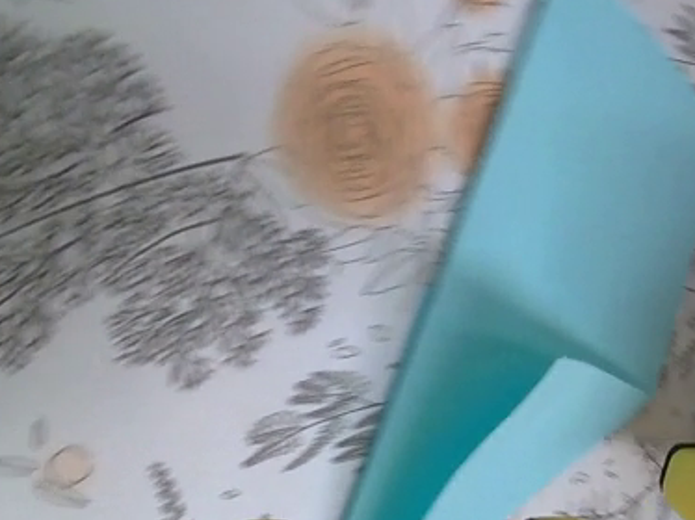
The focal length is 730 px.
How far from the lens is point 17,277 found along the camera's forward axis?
12.9 cm

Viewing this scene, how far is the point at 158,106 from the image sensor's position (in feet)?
0.462

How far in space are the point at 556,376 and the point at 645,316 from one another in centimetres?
5.1

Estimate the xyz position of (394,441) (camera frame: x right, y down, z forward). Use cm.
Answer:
(1.2, 4.4, 17.4)

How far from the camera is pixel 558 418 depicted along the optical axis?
204mm

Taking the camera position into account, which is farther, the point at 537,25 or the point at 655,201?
the point at 655,201

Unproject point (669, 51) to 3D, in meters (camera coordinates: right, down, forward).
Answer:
(0.103, -0.067, 0.227)

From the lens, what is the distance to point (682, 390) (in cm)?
24.1

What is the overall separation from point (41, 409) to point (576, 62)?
0.533 ft

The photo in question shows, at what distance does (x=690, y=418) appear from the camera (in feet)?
0.802

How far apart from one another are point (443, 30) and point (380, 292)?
0.066 meters

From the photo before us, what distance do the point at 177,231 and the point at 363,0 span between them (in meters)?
0.067

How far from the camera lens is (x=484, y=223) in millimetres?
187

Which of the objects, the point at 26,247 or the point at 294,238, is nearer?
the point at 26,247

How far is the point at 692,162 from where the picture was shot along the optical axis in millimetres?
236

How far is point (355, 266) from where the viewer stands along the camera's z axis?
167mm

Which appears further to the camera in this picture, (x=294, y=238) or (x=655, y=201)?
(x=655, y=201)

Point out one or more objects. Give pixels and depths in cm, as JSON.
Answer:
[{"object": "sheet", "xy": [575, 249], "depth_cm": 20.7}]
